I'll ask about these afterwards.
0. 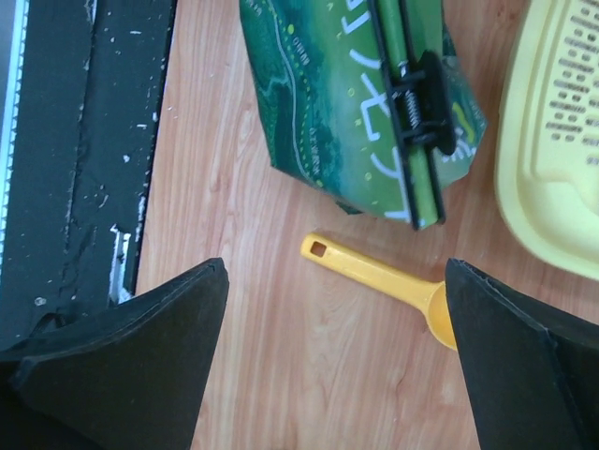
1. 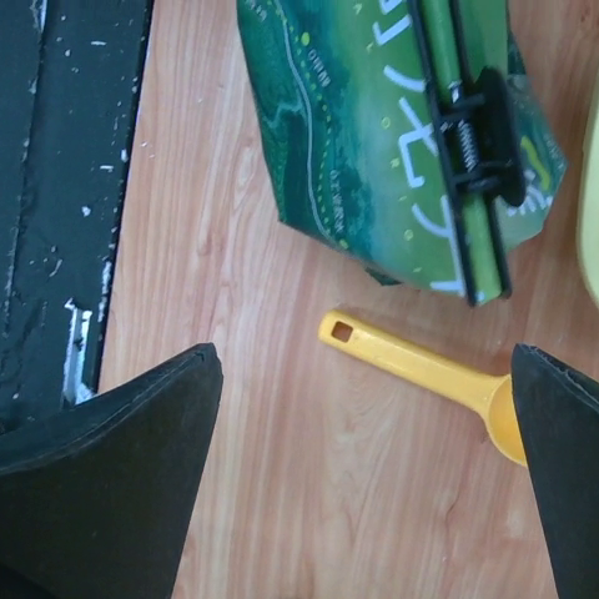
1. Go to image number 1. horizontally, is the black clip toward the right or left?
Right.
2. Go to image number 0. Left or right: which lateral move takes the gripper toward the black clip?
Right.
